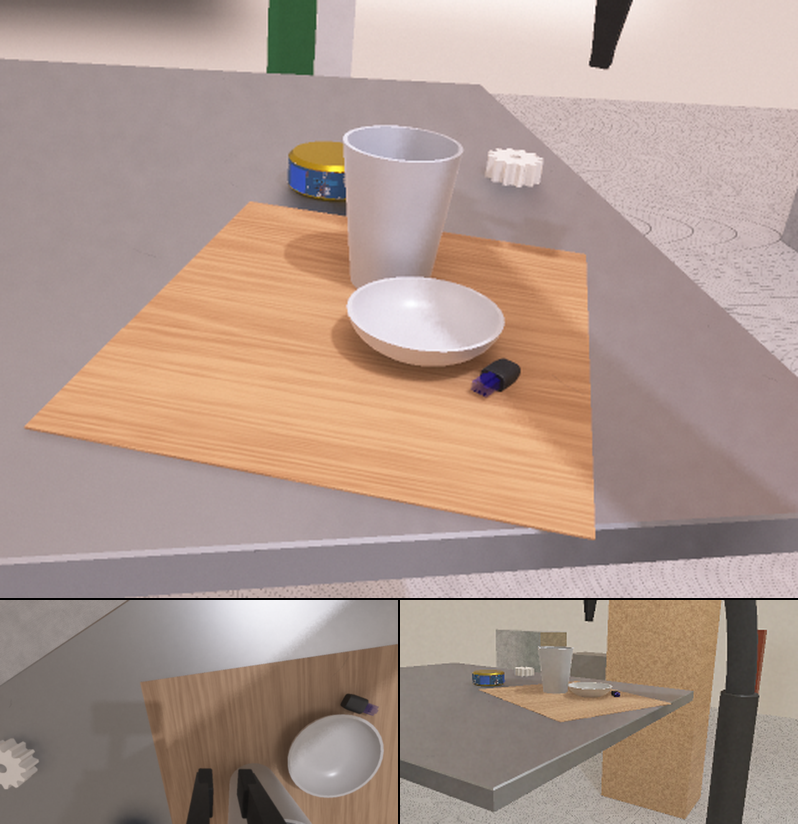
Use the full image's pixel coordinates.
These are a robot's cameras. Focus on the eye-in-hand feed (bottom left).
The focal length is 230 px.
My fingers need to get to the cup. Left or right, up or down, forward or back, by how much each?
Right 60 millimeters, down 81 millimeters, forward 110 millimeters.

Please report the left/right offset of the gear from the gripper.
Left 237 millimeters.

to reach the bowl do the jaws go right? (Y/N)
Y.

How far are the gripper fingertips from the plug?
229 millimeters.

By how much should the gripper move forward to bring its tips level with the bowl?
172 millimeters.

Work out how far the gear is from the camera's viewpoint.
283 millimeters.

